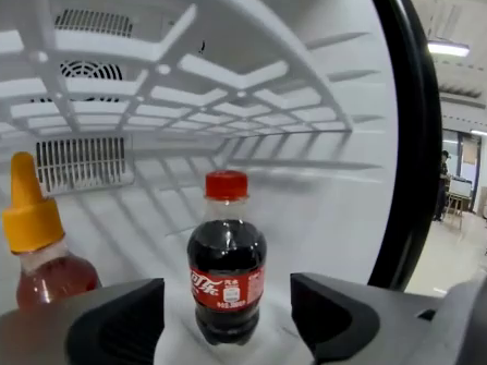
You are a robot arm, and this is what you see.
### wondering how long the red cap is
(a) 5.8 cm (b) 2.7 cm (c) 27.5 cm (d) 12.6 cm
(b)

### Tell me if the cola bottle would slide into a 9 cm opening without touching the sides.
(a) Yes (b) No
(a)

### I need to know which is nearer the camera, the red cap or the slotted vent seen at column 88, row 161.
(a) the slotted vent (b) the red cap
(b)

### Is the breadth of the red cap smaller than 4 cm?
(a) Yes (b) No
(a)

